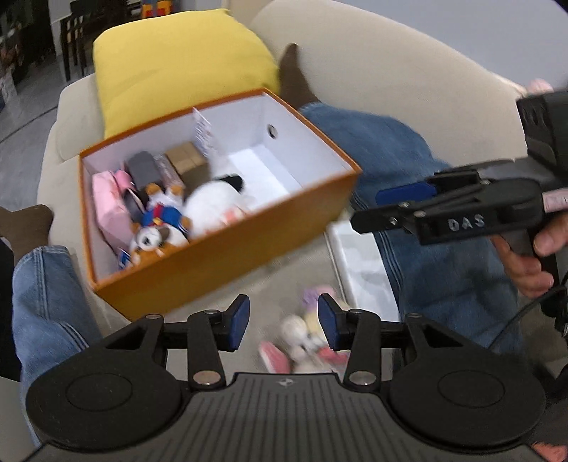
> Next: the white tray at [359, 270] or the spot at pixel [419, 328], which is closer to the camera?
The spot at pixel [419, 328].
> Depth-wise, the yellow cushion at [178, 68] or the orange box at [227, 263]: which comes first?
The orange box.
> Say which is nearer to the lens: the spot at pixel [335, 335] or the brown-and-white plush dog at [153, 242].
The spot at pixel [335, 335].
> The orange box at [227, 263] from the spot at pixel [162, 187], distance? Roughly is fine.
~0.13 m.
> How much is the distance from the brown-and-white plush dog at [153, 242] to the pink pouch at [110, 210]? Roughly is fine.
~0.07 m.
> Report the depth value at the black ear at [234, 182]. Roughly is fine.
~0.33 m.
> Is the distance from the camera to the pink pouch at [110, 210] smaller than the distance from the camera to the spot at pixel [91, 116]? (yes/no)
Yes.
